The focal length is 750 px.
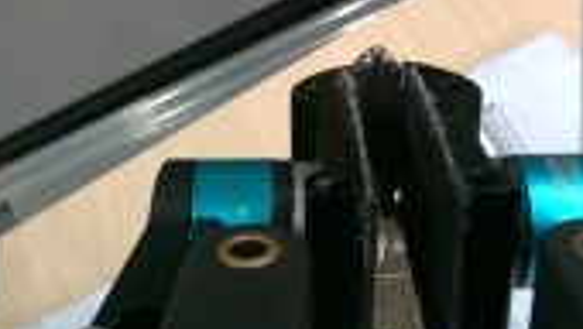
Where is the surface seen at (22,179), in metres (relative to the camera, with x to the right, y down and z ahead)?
(-0.492, 0.026, 1.376)

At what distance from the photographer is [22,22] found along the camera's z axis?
1.63m

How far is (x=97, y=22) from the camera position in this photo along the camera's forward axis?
1.55m

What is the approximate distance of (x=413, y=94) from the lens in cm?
10.8

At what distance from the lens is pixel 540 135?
0.39m

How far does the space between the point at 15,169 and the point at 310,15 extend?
61.4 cm

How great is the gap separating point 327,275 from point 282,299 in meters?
0.02

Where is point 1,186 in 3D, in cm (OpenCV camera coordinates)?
(-53.1, 3.9, 138.0)

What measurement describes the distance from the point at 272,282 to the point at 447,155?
3.0cm

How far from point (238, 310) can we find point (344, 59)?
1.385 feet

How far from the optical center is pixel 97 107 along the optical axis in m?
1.37

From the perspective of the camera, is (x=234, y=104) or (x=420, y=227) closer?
(x=420, y=227)

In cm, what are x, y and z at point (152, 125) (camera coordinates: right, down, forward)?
(-25.5, -7.5, 137.4)

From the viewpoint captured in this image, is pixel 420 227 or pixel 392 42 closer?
pixel 420 227

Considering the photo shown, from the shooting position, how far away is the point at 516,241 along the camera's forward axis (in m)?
0.08

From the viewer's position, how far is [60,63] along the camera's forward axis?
1.52 meters

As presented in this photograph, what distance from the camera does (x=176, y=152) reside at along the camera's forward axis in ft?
1.57

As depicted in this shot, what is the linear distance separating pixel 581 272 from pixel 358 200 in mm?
23

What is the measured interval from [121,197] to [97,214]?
18 millimetres

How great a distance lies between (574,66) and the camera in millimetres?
403
